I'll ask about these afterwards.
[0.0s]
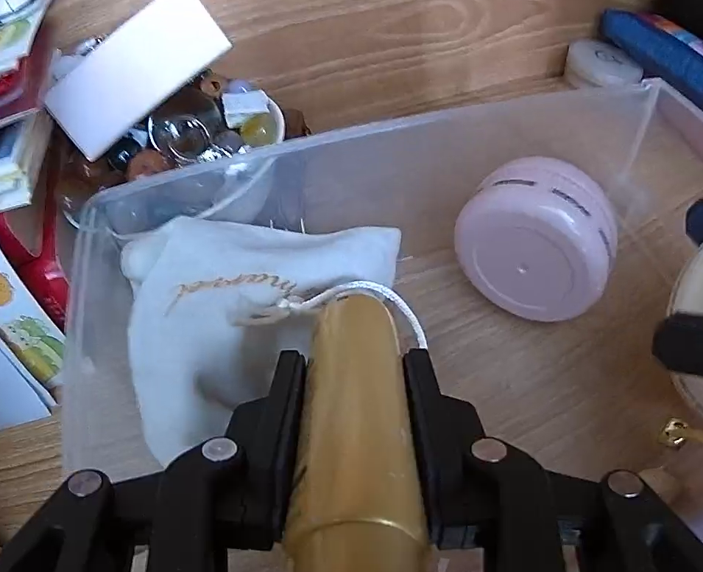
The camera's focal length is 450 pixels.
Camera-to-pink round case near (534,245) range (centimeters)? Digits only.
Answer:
14.5
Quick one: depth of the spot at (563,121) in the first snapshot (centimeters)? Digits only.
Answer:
16.7
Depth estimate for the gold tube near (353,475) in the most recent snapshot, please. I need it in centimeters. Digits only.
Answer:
7.5
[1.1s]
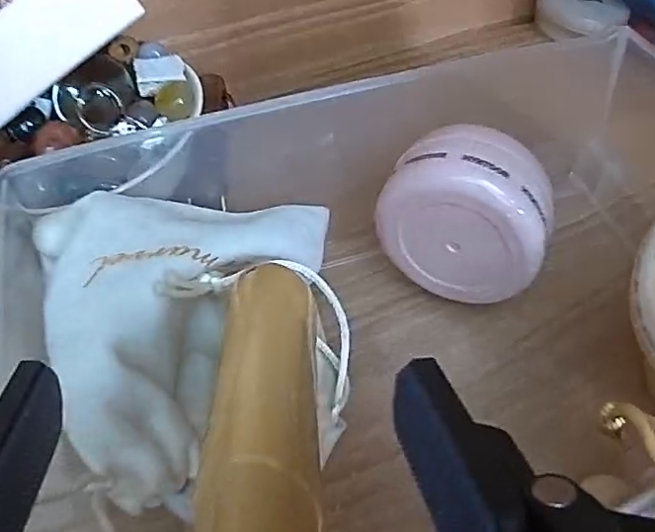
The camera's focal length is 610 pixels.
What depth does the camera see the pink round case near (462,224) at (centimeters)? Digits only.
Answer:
19.5
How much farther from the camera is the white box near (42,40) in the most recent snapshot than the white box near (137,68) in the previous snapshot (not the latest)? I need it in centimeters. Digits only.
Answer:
4.4
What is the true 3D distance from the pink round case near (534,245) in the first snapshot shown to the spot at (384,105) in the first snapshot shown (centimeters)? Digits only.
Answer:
17.4
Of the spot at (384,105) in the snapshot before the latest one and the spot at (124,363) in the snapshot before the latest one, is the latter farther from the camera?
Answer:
No
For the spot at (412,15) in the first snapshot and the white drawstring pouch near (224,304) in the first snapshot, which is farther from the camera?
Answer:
spot at (412,15) in the first snapshot
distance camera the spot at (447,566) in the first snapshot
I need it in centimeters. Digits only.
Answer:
12.9
